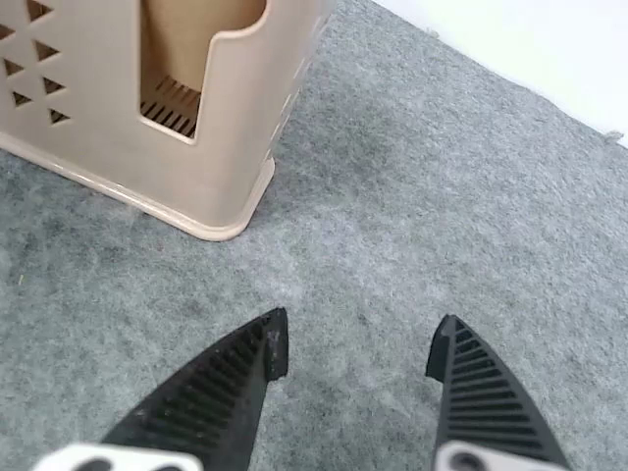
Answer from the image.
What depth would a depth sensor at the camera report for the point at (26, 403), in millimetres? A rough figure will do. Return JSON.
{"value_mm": 159}
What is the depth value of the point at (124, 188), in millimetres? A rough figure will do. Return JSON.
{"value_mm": 208}
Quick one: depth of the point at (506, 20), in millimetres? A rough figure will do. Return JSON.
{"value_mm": 353}
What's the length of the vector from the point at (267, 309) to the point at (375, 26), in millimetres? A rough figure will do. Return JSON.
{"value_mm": 241}
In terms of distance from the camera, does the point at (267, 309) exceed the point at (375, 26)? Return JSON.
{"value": false}
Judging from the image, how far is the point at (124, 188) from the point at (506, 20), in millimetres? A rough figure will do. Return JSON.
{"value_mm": 319}
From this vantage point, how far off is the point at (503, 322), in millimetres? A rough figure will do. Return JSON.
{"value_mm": 229}
